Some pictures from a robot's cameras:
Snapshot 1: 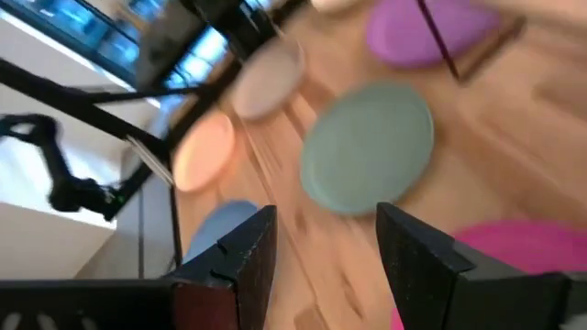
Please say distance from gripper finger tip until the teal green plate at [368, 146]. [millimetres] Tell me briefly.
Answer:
The distance from the fingertips to the teal green plate at [368, 146] is 302 millimetres.
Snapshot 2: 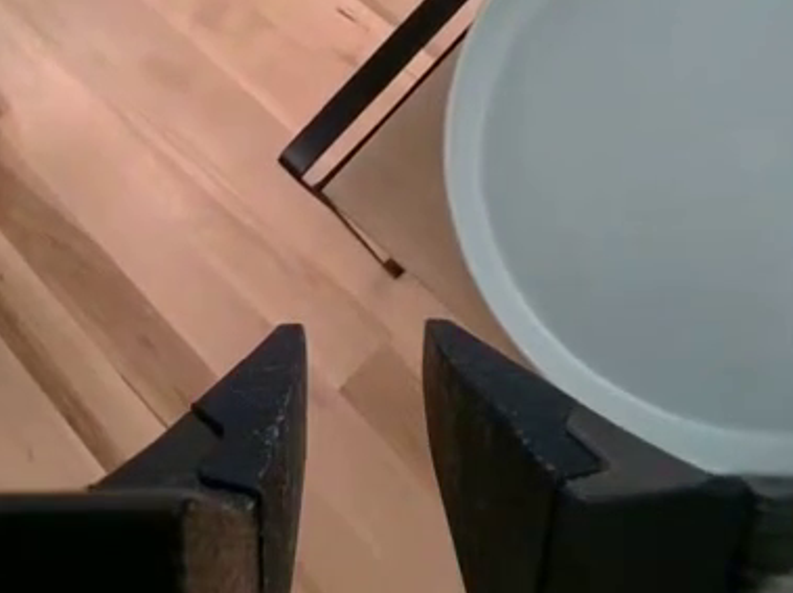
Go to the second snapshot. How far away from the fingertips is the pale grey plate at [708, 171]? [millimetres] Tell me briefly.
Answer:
From the fingertips, the distance to the pale grey plate at [708, 171] comes to 165 millimetres.
